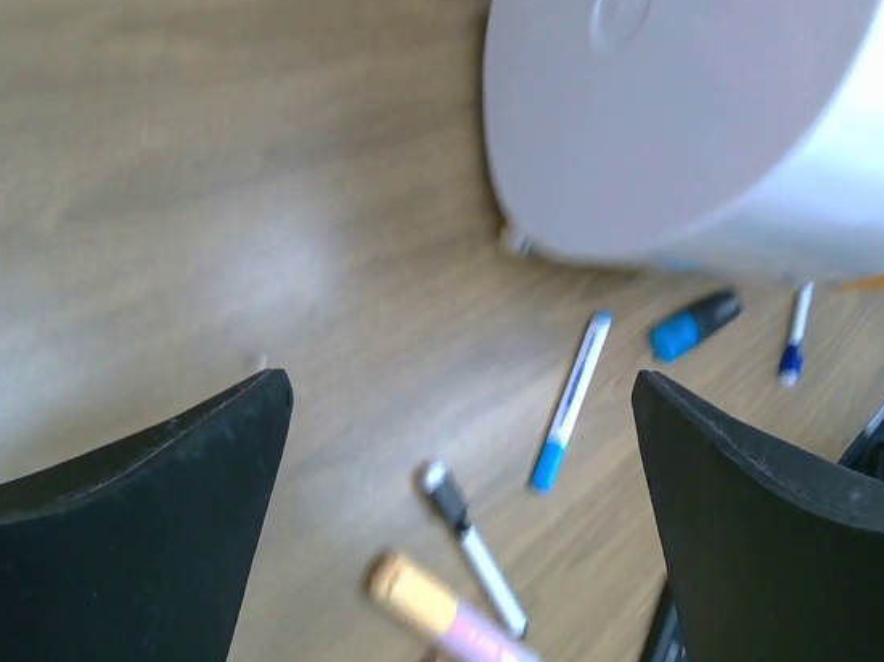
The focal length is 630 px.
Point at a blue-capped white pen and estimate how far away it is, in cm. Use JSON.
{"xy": [548, 465], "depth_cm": 37.5}
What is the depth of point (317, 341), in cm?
31.6
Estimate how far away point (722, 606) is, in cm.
9.6
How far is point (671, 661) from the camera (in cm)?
40.0
